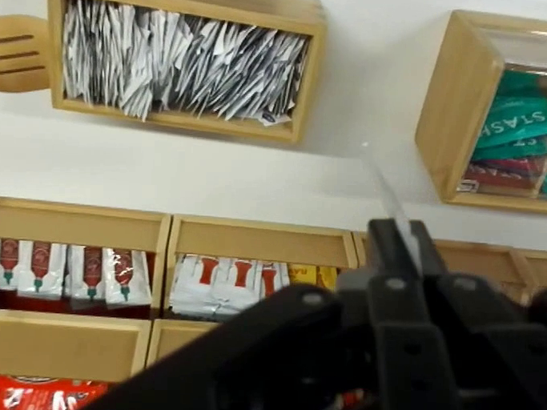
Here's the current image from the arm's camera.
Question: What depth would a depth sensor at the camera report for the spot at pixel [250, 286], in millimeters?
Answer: 479 mm.

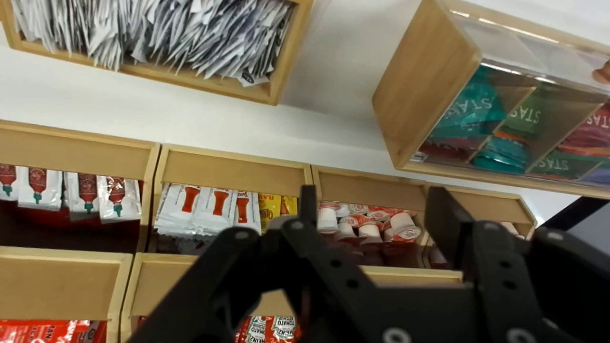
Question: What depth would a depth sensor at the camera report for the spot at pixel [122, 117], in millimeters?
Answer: 334 mm.

